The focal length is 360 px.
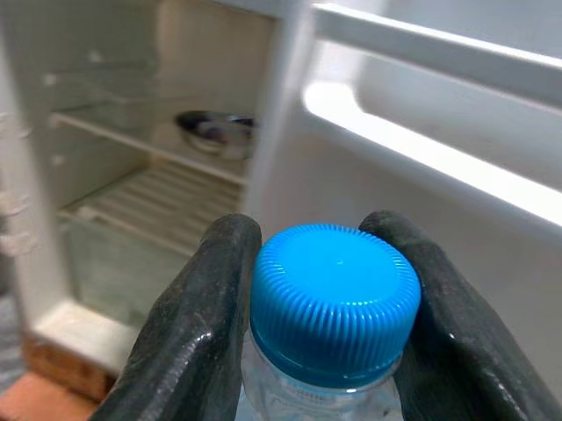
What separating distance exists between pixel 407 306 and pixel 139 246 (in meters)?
0.62

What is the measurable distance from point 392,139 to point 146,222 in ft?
1.78

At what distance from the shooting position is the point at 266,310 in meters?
0.07

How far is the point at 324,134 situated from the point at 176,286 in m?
0.16

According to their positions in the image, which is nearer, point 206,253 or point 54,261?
point 206,253

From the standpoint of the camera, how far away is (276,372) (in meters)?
0.07

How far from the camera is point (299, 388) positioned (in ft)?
0.22

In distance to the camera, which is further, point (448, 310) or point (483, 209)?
point (483, 209)

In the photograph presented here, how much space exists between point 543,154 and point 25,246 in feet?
2.35

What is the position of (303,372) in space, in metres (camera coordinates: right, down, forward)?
(0.005, 0.030, 0.064)

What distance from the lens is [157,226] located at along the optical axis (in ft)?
2.06

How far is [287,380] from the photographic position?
6.7cm

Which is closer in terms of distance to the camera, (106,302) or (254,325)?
(254,325)

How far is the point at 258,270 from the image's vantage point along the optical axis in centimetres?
7.0

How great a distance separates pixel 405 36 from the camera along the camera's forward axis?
16.3 centimetres

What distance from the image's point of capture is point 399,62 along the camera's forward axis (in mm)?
173

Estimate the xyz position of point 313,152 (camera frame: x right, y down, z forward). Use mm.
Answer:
(22, -34, 215)

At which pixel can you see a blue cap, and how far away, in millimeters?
[336, 296], 61 millimeters
